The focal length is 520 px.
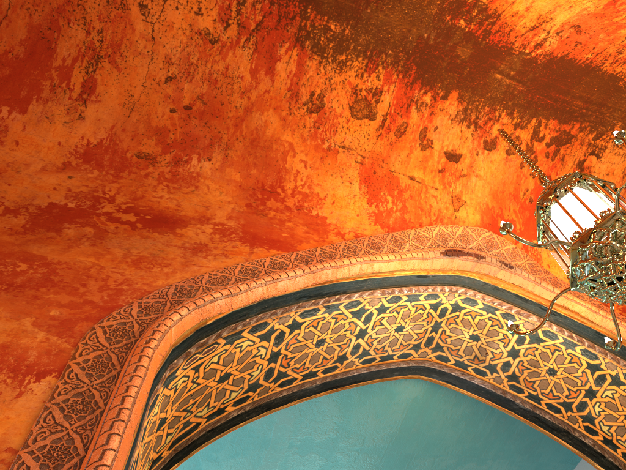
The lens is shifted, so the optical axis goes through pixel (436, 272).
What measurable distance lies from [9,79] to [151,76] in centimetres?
75

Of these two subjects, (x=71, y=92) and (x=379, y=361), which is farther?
(x=379, y=361)

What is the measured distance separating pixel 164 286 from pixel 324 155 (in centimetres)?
161

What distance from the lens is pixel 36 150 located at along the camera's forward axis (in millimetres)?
3010

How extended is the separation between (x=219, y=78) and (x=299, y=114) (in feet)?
1.85

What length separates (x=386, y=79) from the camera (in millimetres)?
3875

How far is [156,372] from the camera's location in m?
2.18

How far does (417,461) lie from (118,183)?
143 inches

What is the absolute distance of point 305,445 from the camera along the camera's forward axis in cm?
472

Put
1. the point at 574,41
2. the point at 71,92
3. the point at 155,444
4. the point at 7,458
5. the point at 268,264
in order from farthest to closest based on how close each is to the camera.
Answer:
the point at 574,41 → the point at 71,92 → the point at 268,264 → the point at 155,444 → the point at 7,458

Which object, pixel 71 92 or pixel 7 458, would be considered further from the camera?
pixel 71 92

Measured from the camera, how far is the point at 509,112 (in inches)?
166

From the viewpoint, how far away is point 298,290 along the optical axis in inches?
120

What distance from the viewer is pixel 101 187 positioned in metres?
3.02

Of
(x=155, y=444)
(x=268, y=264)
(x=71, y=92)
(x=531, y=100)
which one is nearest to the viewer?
(x=155, y=444)

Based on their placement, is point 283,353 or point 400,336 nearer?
point 283,353

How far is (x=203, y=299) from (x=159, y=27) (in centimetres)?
207

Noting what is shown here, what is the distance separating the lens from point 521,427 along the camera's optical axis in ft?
17.2

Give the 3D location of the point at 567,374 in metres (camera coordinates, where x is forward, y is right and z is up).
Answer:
(4.19, 1.05, -0.82)

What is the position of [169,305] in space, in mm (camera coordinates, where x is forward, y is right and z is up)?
(2432, -1256, -155)

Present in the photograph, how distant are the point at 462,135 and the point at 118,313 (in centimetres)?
278

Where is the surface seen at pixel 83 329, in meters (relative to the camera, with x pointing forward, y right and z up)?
(2.17, -1.47, -0.24)

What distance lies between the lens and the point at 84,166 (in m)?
3.08
